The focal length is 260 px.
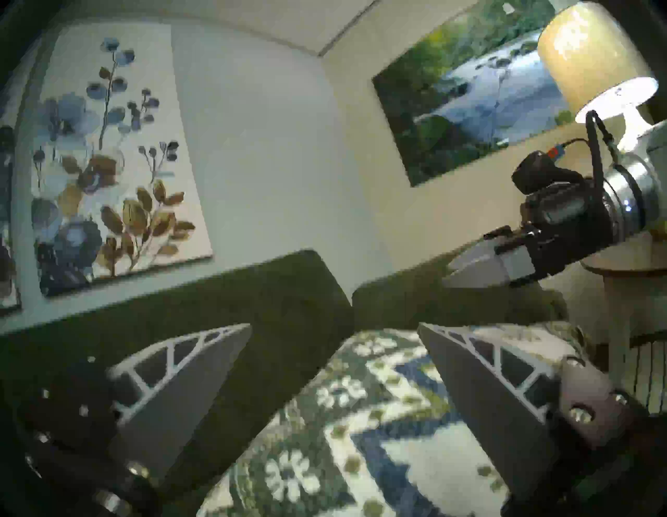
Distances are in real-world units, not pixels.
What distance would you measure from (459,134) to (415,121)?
11.69 inches

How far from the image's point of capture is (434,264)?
0.64 meters

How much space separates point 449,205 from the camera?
1492mm

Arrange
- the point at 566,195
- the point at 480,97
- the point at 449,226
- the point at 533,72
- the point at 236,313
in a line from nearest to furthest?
the point at 566,195 → the point at 236,313 → the point at 533,72 → the point at 480,97 → the point at 449,226

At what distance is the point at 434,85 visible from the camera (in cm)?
135.1

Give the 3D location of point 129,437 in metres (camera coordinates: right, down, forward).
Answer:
(-0.049, 0.043, 0.049)

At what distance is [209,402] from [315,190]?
1.49 m

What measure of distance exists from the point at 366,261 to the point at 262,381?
120.8 centimetres

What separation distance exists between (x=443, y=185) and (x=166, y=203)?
4.754 ft

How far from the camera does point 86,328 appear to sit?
44.6 cm

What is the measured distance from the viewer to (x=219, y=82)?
3.875ft

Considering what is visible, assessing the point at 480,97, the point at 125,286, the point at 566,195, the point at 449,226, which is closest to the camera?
the point at 566,195

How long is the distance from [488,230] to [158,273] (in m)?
1.61

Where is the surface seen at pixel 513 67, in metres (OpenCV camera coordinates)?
(0.922, -0.979, 1.039)

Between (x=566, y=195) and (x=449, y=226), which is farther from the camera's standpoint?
(x=449, y=226)

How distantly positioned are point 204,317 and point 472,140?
152.4cm

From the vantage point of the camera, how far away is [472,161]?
133.7cm

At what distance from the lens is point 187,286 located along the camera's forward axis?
64.9 centimetres

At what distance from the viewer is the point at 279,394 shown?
1.898ft

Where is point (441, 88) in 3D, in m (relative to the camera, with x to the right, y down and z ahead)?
(0.627, -0.987, 1.331)

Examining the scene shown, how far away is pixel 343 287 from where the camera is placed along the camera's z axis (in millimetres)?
1493

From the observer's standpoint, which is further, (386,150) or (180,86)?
(386,150)

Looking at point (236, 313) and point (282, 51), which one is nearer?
point (236, 313)
